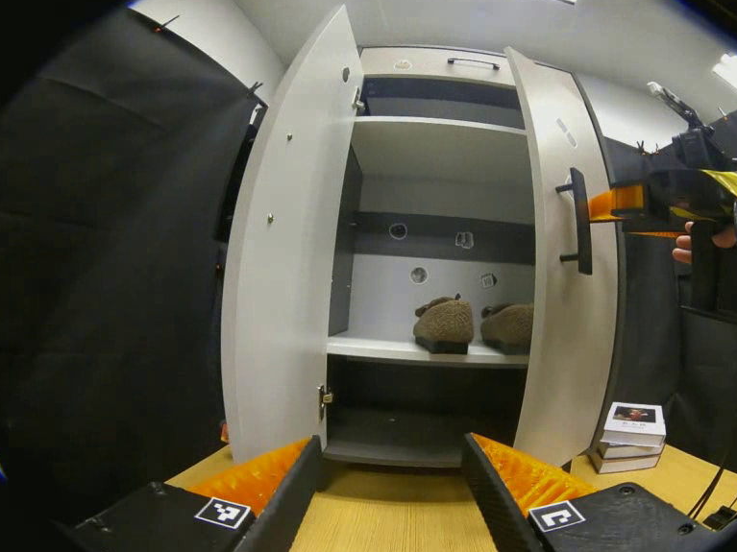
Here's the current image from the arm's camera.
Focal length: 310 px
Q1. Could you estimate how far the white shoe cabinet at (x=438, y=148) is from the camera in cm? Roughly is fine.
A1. 57 centimetres

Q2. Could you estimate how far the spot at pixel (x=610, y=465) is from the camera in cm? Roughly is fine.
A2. 33 centimetres

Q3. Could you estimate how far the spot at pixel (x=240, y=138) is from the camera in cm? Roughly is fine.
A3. 92 centimetres

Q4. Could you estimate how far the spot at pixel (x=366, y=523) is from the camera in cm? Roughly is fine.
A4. 30 centimetres

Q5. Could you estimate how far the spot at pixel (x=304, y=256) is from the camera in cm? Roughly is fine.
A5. 35 centimetres

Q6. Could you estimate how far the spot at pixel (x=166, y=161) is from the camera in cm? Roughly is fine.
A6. 65 centimetres

